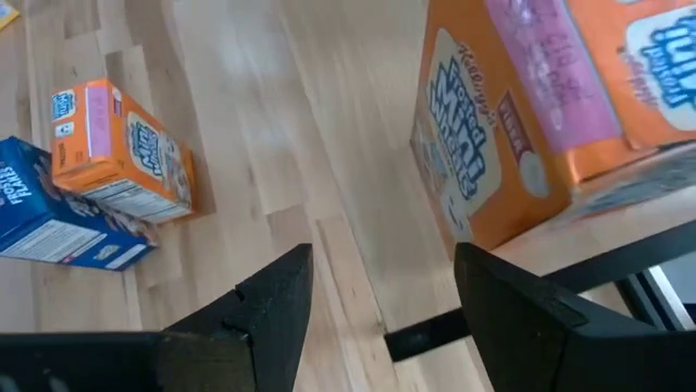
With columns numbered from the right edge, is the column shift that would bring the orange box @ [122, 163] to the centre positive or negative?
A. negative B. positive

A. negative

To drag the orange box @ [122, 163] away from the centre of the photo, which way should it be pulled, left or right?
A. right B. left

B. left

